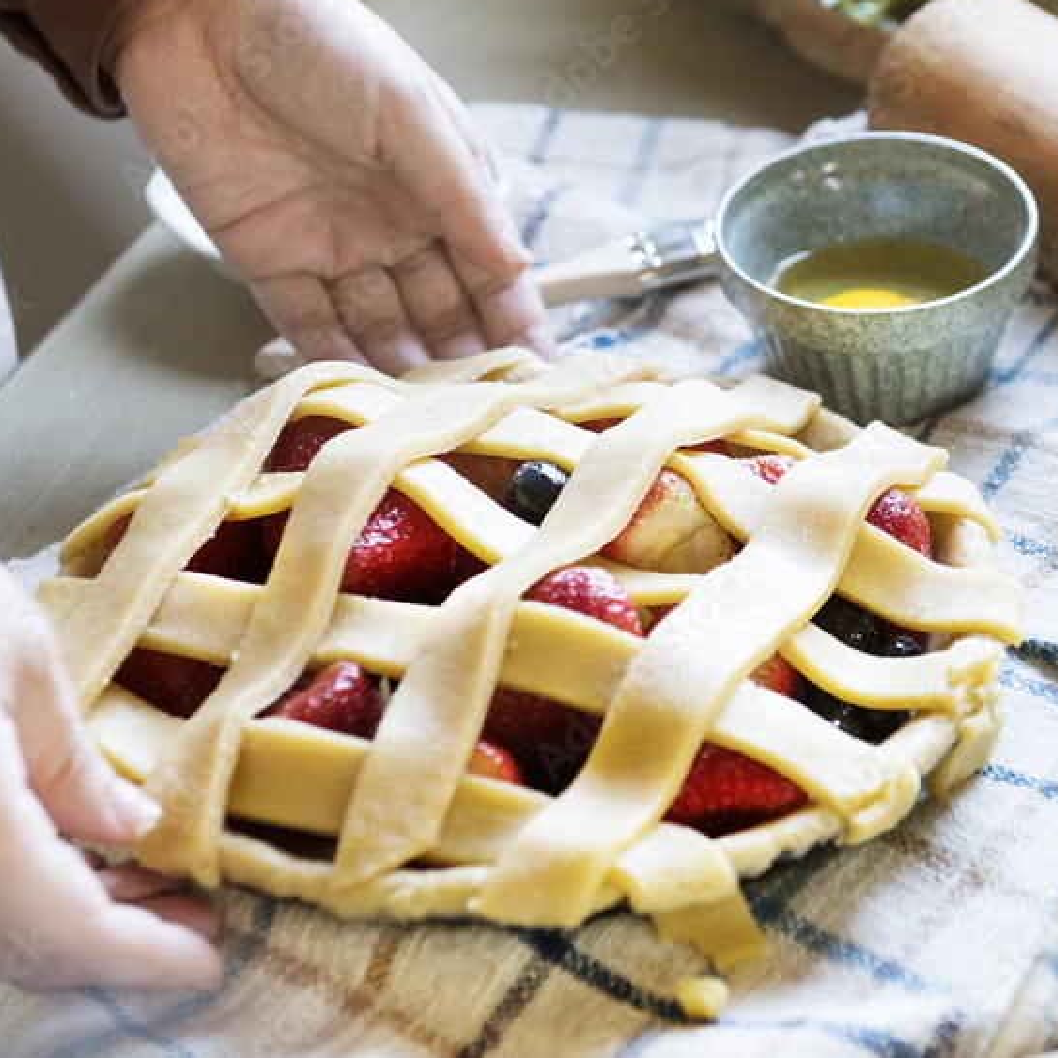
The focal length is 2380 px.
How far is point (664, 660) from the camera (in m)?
0.506
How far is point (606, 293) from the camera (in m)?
0.705
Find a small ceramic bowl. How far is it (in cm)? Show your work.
Pixel: (879, 205)
Opposite edges: (716, 248), (1029, 283)
Size in pixels = √((1029 − 716)² + (283 − 248)²) = 315 px
True size ≈ 8.7 cm
Distance = focal length × true size ÷ size in pixels = 2380 × 8.7 ÷ 315 = 65.7 cm
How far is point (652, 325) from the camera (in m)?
0.706
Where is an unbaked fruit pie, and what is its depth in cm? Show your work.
Pixel: (534, 637)
Opposite edges: (62, 652), (1014, 629)
Size in pixels = √((1014 − 62)² + (652 − 629)²) = 952 px
True size ≈ 21.0 cm
Distance = focal length × true size ÷ size in pixels = 2380 × 21.0 ÷ 952 = 52.5 cm
